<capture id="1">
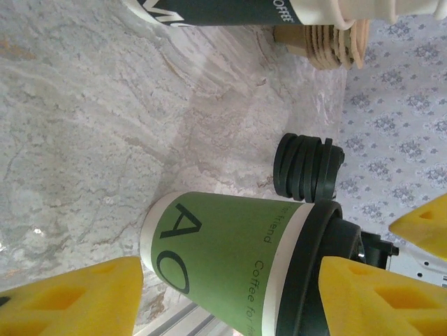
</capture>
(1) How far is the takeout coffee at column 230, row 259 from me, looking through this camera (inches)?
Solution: 5.2 in
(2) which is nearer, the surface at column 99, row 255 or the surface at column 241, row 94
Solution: the surface at column 99, row 255
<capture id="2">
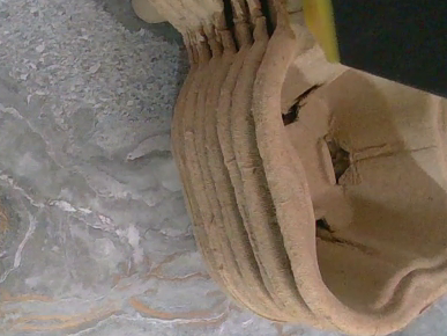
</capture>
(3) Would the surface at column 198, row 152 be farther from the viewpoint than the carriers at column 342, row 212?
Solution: no
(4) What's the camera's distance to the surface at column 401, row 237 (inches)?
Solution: 7.3 in
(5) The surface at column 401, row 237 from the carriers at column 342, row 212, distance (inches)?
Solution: 1.0 in
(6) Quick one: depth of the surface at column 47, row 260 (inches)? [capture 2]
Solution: 6.6 in
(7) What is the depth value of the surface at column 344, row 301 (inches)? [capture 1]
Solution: 2.9 in
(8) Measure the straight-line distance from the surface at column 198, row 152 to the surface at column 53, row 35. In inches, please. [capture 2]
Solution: 3.2 in
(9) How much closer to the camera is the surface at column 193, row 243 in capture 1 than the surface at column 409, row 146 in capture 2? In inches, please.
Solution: 1.6 in
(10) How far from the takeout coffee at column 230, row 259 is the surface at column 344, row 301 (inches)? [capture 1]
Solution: 2.5 in
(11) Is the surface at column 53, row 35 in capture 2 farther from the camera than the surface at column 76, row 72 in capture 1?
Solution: yes
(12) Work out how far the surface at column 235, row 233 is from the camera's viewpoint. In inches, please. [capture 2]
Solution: 5.6 in
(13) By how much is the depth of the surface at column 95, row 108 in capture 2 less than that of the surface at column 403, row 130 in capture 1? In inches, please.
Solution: 19.3 in
